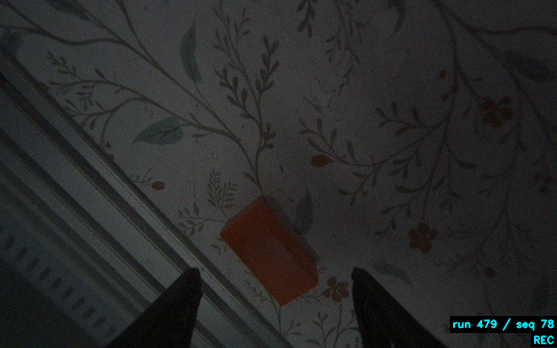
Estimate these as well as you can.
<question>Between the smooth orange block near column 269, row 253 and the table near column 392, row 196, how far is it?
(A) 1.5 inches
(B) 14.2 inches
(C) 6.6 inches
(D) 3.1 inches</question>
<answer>D</answer>
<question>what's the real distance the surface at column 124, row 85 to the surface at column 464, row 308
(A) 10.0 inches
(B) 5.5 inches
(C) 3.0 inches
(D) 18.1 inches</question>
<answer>A</answer>
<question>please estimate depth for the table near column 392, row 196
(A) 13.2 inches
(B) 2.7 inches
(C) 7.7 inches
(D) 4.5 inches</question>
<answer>D</answer>
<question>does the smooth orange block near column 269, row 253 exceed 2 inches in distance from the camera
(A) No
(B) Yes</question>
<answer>B</answer>
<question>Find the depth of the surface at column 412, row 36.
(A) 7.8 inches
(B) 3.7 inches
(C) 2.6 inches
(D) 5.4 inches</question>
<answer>B</answer>
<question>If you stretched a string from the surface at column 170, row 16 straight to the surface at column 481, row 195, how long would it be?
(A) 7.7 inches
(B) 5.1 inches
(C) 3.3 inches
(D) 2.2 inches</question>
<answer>A</answer>
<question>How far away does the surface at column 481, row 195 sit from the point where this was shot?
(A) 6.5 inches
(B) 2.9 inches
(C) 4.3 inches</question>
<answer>C</answer>
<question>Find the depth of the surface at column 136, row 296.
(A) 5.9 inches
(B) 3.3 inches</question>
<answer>A</answer>
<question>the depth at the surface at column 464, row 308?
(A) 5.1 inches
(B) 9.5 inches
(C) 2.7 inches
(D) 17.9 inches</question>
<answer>A</answer>
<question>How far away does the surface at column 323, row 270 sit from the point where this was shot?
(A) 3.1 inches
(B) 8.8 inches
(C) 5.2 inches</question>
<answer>C</answer>
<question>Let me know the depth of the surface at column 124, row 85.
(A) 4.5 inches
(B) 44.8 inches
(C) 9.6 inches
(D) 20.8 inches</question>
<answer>A</answer>
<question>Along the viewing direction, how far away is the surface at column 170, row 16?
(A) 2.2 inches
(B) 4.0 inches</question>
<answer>B</answer>
